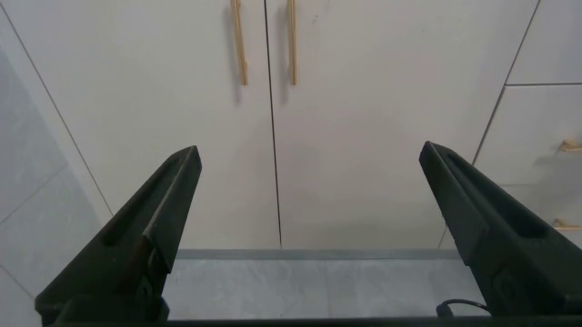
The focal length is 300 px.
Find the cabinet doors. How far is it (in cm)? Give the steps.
Position in the image: (365, 118)
Edges: (275, 124), (486, 124)
Size in pixels = 486 - 275 = 211 px
Physical size ≈ 35.8 cm
Distance from the camera = focal length · physical size / size in pixels = 300 · 35.8 / 211 = 50.9 cm
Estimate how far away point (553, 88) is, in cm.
45.9
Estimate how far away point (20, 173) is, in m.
0.465
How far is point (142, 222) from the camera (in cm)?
8.4
